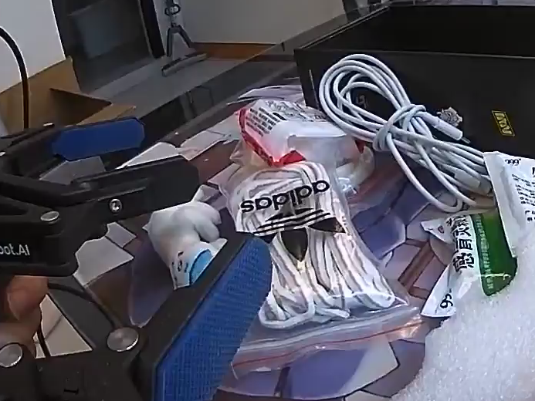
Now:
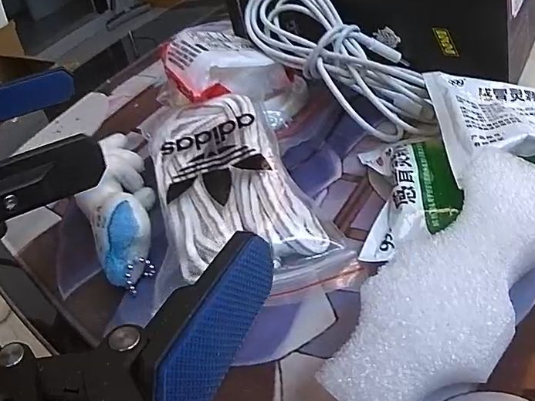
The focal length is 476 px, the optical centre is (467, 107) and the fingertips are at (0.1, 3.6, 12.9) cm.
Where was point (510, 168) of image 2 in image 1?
out of view
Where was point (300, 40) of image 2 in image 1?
[371, 116]
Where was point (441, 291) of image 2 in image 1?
[494, 343]
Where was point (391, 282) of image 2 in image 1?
[452, 334]
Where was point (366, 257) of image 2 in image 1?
[428, 313]
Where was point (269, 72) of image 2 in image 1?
[341, 143]
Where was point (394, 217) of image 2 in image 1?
[453, 279]
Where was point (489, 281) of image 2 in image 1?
[534, 337]
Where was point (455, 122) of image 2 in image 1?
[511, 199]
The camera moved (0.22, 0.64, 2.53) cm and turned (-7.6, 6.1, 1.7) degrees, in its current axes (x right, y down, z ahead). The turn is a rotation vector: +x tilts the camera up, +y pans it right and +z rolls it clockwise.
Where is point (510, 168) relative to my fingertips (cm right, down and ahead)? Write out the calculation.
In image 1: out of view, so can't triangulate
Depth by eye: about 14.7 cm
Right of the camera = (x - centre x) * depth / focal length = (510 - 467) * 14.7 / 476 = 1.3 cm
Down from the camera = (y - centre y) * depth / focal length = (168 - 107) * 14.7 / 476 = 1.9 cm
From the fingertips = (right, down, depth) - fingertips = (1.3, 1.9, 14.7) - (0.1, 3.6, 12.9) = (1.2, -1.7, 1.8) cm
Would the fingertips close on that exact spot? no
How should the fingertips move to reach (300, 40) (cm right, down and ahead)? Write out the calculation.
In image 1: (371, 116)
Lens distortion: too large to triangulate
Depth by eye: about 22.6 cm
Right of the camera: about -8.3 cm
Down from the camera: about -3.3 cm
From the fingertips = (right, down, depth) - fingertips = (-8.3, -3.3, 22.6) - (0.1, 3.6, 12.9) = (-8.4, -6.9, 9.7) cm
Would the fingertips close on that exact spot? no
